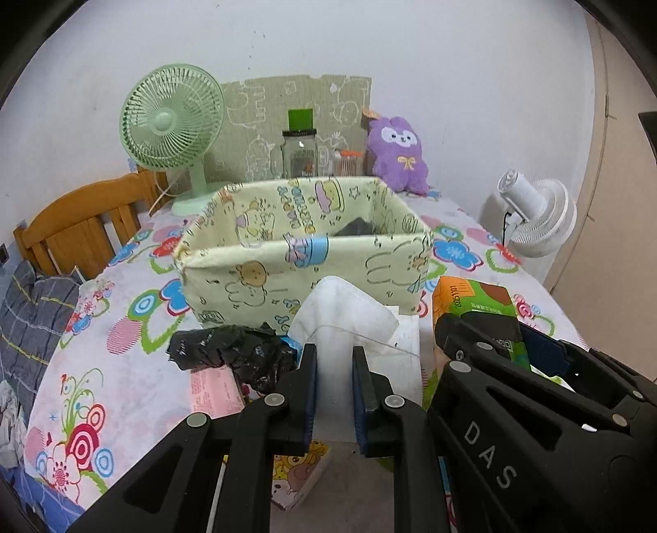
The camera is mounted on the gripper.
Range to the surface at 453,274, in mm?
Roughly 299 mm from the viewpoint.
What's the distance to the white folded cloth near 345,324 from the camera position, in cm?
Around 12 cm.
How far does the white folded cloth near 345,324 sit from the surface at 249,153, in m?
Around 0.62 m.
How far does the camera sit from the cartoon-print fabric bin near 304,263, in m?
It's 0.17 m away.
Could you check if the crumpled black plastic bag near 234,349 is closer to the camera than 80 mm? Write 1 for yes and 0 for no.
0
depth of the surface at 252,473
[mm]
I'd estimate 45 mm.
